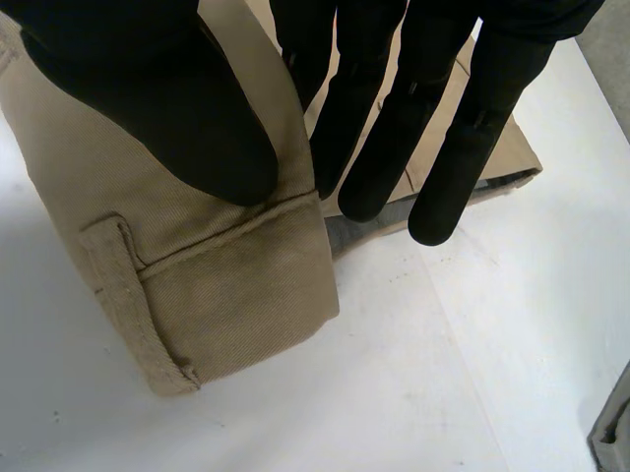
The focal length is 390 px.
From the viewpoint of this photo, point x=126, y=194 is 109 mm away.
Measured from the camera, the farther of point x=306, y=432 and point x=412, y=431 is point x=412, y=431.
Ranking point x=321, y=348 and point x=424, y=278 by depth, the farther comes out as point x=424, y=278.
From where the picture was taken, point x=488, y=306 is about 248 mm away.
Point x=450, y=293 lies at roughly 232 mm from the camera.
